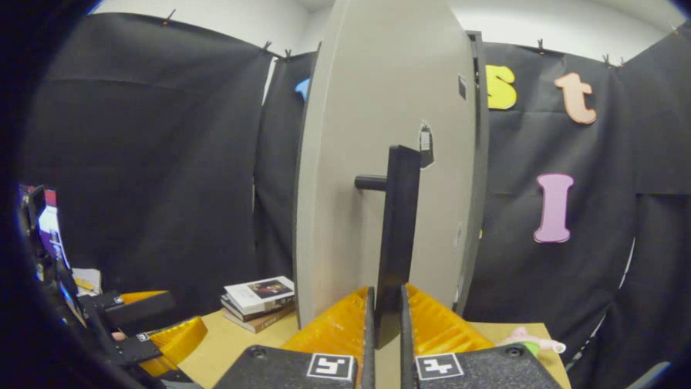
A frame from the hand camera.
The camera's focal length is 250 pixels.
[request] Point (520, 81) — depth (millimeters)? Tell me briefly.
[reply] Measured from the camera, point (520, 81) is 739 millimeters away.
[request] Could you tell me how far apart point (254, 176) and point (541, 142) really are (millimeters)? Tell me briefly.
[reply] The direct distance between point (254, 176) and point (541, 142) works out to 1248 millimeters.
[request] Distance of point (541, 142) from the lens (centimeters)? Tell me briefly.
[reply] In this image, the depth of point (541, 142) is roughly 70.3 centimeters.
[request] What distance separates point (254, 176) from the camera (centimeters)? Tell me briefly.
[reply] The camera sees point (254, 176) at a depth of 110.8 centimeters.
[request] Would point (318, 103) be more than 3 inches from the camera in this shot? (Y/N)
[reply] Y
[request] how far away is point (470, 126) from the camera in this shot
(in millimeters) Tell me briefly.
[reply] Looking through the camera, point (470, 126) is about 355 millimeters away.
